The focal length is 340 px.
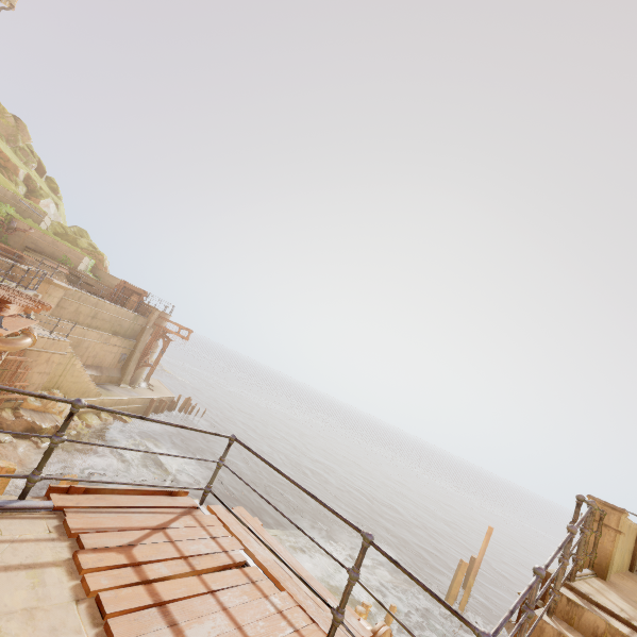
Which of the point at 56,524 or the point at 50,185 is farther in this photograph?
the point at 50,185

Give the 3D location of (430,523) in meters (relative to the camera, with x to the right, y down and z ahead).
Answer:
(13.97, 25.64, 42.79)

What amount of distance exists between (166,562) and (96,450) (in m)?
20.7

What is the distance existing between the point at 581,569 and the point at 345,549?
20534mm

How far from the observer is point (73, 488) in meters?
3.58

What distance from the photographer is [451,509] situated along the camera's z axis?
196ft

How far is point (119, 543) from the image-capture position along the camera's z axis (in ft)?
10.4

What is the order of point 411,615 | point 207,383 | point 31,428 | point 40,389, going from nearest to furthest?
point 31,428 < point 40,389 < point 411,615 < point 207,383

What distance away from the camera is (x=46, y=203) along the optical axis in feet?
107

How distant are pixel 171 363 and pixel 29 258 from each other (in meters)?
61.2

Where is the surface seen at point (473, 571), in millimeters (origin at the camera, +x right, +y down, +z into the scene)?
(9429, 15353, 20799)

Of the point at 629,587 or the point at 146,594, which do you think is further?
the point at 629,587

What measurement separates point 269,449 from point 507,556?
1349 inches

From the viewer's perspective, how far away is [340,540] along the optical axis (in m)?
25.1

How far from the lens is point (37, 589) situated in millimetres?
2436

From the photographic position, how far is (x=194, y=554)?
11.5 feet

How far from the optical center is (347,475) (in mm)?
47838

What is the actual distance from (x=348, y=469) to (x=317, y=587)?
174 ft

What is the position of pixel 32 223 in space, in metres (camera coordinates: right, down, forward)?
(-20.98, -6.94, 25.10)

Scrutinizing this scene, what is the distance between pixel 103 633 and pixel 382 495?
49973mm

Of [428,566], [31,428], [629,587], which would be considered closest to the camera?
[629,587]

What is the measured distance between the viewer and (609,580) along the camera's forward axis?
601cm

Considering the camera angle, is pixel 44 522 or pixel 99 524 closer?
pixel 44 522
